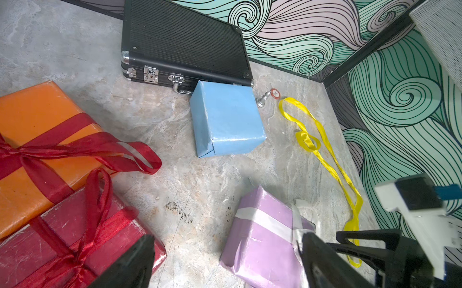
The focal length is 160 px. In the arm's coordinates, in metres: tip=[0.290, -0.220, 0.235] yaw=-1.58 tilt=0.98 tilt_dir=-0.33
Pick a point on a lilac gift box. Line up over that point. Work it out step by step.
Lilac gift box: pixel (259, 255)
Going straight down, the gripper lands at: (173, 231)
Gap right in the picture ≈ 0.120 m
Gap up in the picture ≈ -0.031 m
Picture right, in the arm's axes = (cos(yaw), sin(yaw)) = (cos(-1.58), sin(-1.58)) = (-0.009, -1.000)
Picture up, in the arm's axes = (-sin(yaw), cos(yaw)) = (1.000, -0.009)
Move = gap right · picture right + gap up · picture up = 0.120 · (-0.009, -1.000) + (-0.031) · (1.000, -0.009) = (-0.032, -0.120) m
New position = tip + move = (0.290, -0.220) + (-0.032, -0.120) = (0.258, -0.340) m
Length of the move = √((-0.032)² + (-0.120)²) = 0.124 m
Lined up before the move (within 0.02 m)? 0.124 ≥ 0.02, so no
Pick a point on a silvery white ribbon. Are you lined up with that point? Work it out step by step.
Silvery white ribbon: pixel (249, 213)
Going straight down, the gripper lands at: (173, 231)
Gap right in the picture ≈ 0.115 m
Gap up in the picture ≈ 0.027 m
Picture right, in the arm's axes = (cos(yaw), sin(yaw)) = (cos(-1.58), sin(-1.58)) = (-0.009, -1.000)
Picture up, in the arm's axes = (-sin(yaw), cos(yaw)) = (1.000, -0.009)
Move = gap right · picture right + gap up · picture up = 0.115 · (-0.009, -1.000) + 0.027 · (1.000, -0.009) = (0.026, -0.115) m
New position = tip + move = (0.290, -0.220) + (0.026, -0.115) = (0.316, -0.335) m
Length of the move = √(0.026² + (-0.115)²) = 0.118 m
Lined up (within 0.02 m)? 0.118 ≥ 0.02, so no
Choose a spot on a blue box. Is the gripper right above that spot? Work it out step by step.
Blue box: pixel (227, 120)
Going straight down, the gripper lands at: (173, 231)
Gap right in the picture ≈ 0.065 m
Gap up in the picture ≈ 0.185 m
Picture right, in the arm's axes = (cos(yaw), sin(yaw)) = (cos(-1.58), sin(-1.58)) = (-0.009, -1.000)
Picture up, in the arm's axes = (-sin(yaw), cos(yaw)) = (1.000, -0.009)
Move = gap right · picture right + gap up · picture up = 0.065 · (-0.009, -1.000) + 0.185 · (1.000, -0.009) = (0.184, -0.067) m
New position = tip + move = (0.290, -0.220) + (0.184, -0.067) = (0.474, -0.287) m
Length of the move = √(0.184² + (-0.067)²) = 0.196 m
Lined up (within 0.02 m)? 0.196 ≥ 0.02, so no
